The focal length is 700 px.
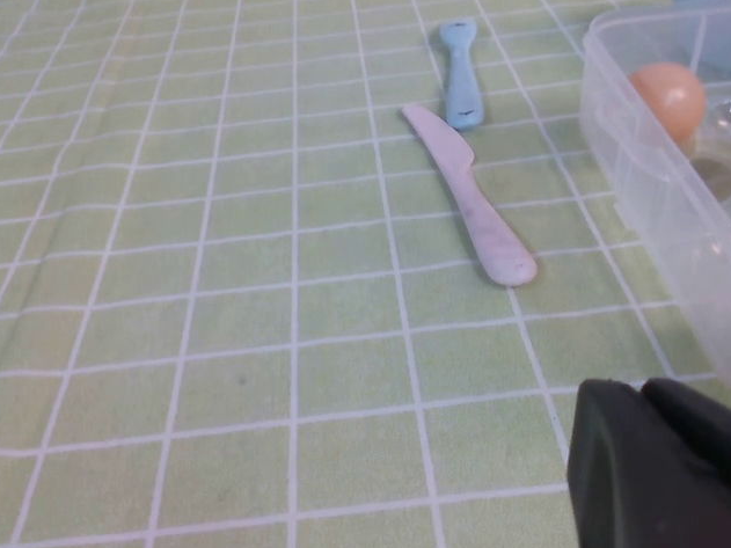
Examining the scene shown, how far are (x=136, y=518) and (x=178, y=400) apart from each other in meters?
0.056

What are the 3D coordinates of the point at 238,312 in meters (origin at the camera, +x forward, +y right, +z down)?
(0.342, -0.062, 0.019)

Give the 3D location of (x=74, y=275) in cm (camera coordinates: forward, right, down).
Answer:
(37.7, -15.4, 0.1)

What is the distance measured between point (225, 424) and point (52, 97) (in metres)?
0.370

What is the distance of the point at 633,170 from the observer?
13.42 inches

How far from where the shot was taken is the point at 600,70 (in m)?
0.362

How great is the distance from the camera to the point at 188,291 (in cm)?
35.8

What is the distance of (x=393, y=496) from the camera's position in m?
0.256

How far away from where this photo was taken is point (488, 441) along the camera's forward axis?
268 mm

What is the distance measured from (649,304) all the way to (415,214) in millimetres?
129

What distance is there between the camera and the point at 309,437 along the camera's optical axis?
0.921ft

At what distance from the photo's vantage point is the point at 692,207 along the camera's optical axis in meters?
0.278

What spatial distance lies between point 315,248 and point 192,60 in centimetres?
27.3

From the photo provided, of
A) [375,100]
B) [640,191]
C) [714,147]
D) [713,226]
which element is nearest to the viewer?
[713,226]

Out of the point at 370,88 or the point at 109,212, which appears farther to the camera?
the point at 370,88

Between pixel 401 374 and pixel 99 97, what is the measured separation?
1.196ft

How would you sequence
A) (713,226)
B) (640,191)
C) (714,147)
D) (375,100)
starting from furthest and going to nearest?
(375,100)
(714,147)
(640,191)
(713,226)

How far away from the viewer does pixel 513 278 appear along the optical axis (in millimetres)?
331

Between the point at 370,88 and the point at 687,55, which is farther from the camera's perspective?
the point at 370,88

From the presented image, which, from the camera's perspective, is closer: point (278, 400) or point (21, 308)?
point (278, 400)

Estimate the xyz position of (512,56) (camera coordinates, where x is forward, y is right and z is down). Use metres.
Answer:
(0.508, 0.105, -0.156)

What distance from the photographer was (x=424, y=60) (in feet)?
1.714

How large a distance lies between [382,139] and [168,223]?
0.142 m
